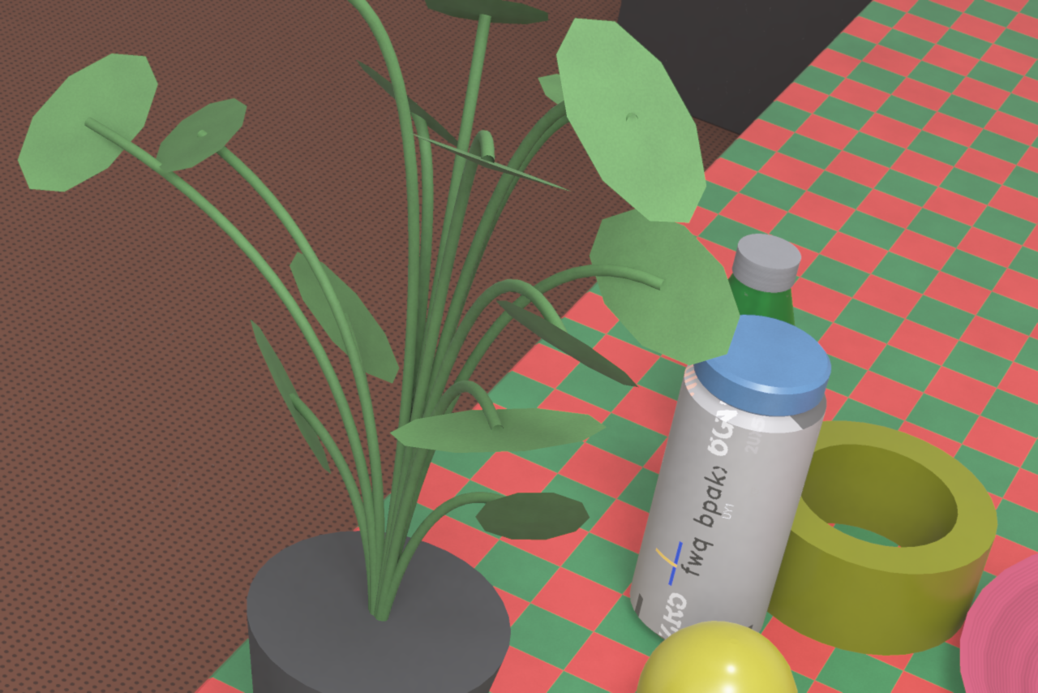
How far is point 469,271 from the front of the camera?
2.699 ft

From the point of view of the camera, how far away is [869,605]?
3.570 feet

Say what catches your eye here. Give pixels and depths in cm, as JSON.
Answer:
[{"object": "jar", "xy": [731, 479], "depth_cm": 102.6}]

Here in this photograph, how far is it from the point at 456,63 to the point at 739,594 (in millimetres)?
2136

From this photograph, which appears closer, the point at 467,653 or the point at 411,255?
the point at 411,255

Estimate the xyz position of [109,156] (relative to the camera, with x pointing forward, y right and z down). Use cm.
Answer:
(91.7, -15.4, -7.1)

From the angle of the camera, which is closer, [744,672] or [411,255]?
[411,255]

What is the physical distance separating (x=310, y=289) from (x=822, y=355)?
21.9cm

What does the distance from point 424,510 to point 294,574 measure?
0.657 ft

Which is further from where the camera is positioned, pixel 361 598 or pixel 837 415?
pixel 837 415

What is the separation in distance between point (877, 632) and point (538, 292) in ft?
1.361

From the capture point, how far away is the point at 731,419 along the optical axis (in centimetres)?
101.3

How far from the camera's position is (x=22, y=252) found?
261.2 cm

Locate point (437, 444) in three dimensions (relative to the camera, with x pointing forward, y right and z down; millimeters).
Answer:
(761, -25, 30)

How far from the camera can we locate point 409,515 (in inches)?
35.31

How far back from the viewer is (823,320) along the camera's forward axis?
1.333 metres

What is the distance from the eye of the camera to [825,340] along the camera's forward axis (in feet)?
4.319

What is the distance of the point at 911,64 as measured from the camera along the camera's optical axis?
1.617 metres
